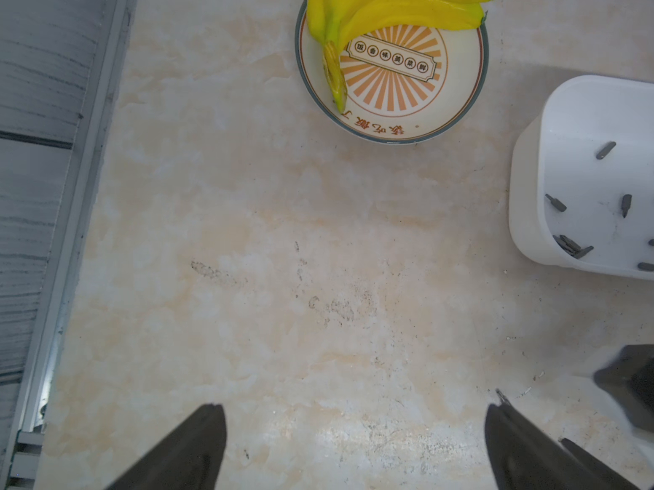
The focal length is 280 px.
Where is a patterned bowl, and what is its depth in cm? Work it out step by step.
Pixel: (414, 71)
Opposite edges: (298, 65), (480, 90)
Apparent span = √((480 - 298)² + (90 - 65)²) = 184 px
Real span ≈ 19.1 cm
Distance = focal length × real span / apparent span = 280 × 19.1 / 184 = 29.1 cm
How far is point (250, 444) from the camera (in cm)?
26.7
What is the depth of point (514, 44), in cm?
31.6
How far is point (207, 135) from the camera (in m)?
0.293
